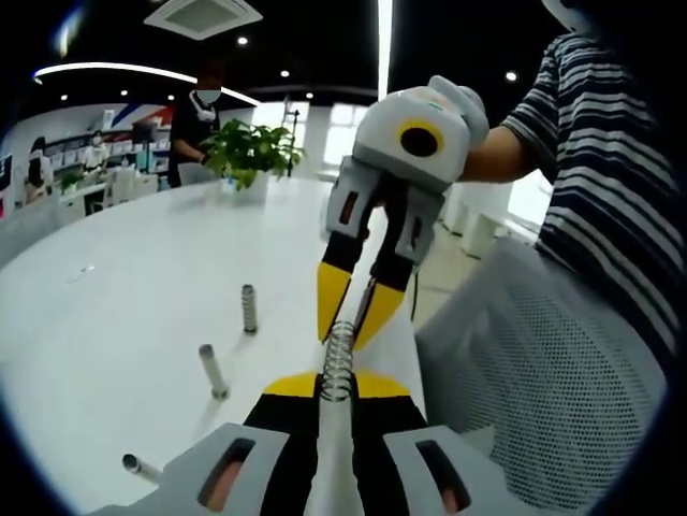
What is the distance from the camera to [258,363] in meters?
0.19

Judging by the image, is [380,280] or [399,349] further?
[399,349]

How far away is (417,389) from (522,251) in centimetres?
17.6

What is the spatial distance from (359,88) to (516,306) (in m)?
4.72

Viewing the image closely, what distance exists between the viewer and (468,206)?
3.71m

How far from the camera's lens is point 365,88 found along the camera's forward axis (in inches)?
133.11

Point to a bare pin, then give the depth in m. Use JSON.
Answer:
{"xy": [213, 370], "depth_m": 0.136}

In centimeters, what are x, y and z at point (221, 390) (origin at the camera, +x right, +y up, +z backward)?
(-9.8, -10.2, -14.8)

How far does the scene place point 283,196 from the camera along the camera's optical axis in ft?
3.21

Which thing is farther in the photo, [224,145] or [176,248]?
[224,145]

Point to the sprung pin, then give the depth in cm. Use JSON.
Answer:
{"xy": [249, 307], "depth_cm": 21.4}

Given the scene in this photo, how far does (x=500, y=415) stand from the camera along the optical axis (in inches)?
4.97

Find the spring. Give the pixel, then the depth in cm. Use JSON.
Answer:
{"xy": [338, 360], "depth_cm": 11.9}

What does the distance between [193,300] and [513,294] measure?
37.1 cm

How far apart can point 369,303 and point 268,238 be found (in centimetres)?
40.0

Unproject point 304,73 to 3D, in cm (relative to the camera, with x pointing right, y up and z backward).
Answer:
(-68.5, 364.5, -313.8)

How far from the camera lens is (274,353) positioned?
211 mm

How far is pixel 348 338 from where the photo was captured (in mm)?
138

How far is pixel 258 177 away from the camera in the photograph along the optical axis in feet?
2.42

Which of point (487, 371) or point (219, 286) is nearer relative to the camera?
point (487, 371)
